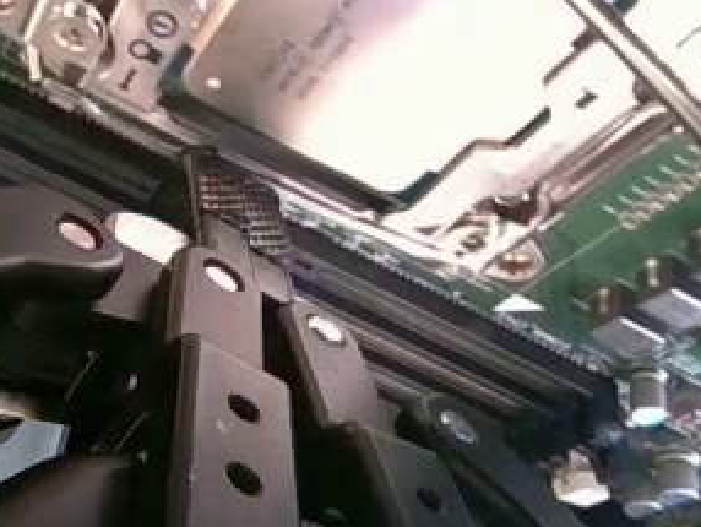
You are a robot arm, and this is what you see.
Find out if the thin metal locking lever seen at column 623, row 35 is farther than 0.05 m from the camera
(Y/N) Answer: Y
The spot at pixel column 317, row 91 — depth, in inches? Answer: 5.3 in
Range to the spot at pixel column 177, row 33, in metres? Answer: 0.129 m
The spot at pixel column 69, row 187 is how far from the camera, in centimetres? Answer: 16.2 cm
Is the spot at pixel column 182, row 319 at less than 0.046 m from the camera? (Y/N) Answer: N
